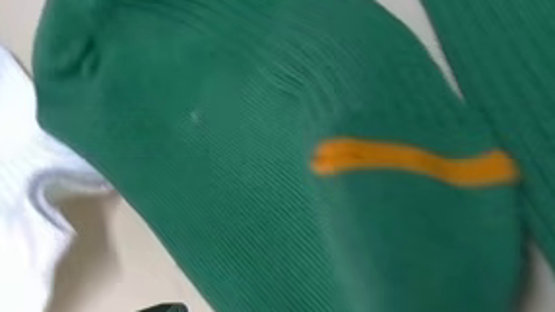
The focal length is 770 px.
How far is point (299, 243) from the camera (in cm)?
15.4
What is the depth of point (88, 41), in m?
0.224
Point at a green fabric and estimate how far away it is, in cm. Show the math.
Location: (198, 59)
Opposite edges: (137, 213), (377, 6)
Apparent size = √((377 - 137)² + (213 - 6)²) = 317 px
Physical size ≈ 7.7 cm
Depth = focal length · physical size / apparent size = 770 · 7.7 / 317 = 18.7 cm
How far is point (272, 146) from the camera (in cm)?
17.0
